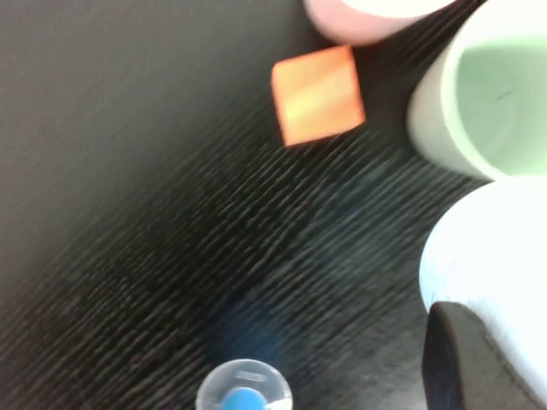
Give the pixel coordinates of the green cup.
(496,112)
Tell me how far into the scene the orange block sits, measured from the camera. Give it in cm. Roughly is fine. Don't use digits.
Twenty-eight centimetres
Compute the depth of pixel (192,285) in camera coordinates. Give it in cm. Roughly is fine. Don't use digits.
Thirty centimetres
Depth estimate for pixel (307,334), please. Give it in cm. Roughly is fine. Don't use digits.
Thirty centimetres
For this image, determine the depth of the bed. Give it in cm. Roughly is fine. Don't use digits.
No bed in view
